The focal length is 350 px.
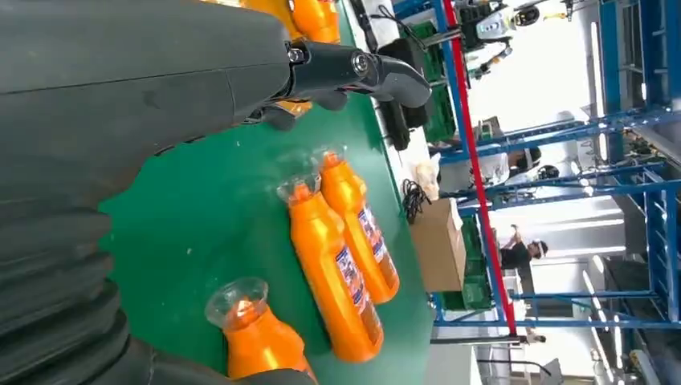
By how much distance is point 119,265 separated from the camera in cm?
28.1

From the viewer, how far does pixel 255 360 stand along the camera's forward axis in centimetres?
33.5

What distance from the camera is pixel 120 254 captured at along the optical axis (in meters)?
0.284
